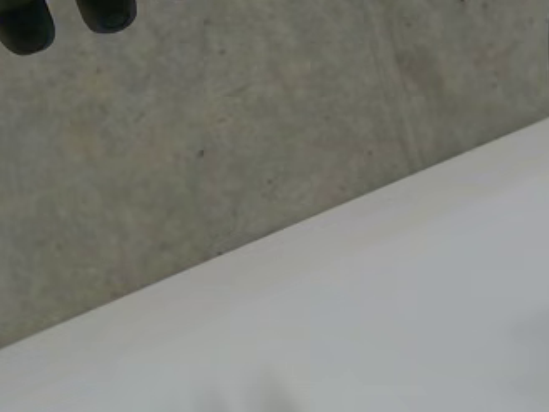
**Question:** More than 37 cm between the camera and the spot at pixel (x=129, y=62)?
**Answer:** Yep

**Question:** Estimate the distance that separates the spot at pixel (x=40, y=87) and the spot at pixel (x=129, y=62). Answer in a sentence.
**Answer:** Measured point to point, the spot at pixel (x=40, y=87) and the spot at pixel (x=129, y=62) are 8.1 cm apart.

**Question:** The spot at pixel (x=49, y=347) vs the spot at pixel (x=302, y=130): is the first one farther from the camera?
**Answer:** Nope

